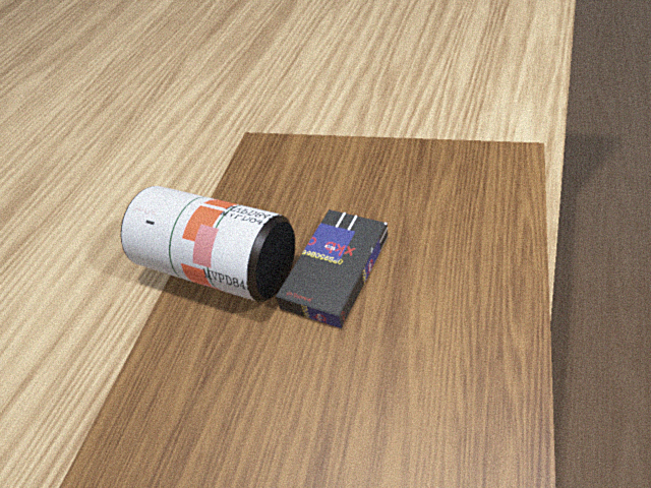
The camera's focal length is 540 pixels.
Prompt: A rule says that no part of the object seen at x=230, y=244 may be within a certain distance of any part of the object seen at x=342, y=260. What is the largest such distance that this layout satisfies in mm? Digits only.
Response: 6

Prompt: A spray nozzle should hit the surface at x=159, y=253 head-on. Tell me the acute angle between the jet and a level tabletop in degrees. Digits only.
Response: 22

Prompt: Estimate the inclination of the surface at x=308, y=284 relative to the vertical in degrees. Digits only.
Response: 90

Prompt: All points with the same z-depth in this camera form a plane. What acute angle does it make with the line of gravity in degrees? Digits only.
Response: 48

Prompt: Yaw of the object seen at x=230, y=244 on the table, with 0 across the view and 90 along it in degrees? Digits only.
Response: 24

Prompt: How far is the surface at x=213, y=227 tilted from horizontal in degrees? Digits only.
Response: 15

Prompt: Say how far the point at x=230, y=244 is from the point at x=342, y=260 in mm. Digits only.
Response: 86

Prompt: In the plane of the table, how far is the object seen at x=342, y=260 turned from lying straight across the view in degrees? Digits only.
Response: 65

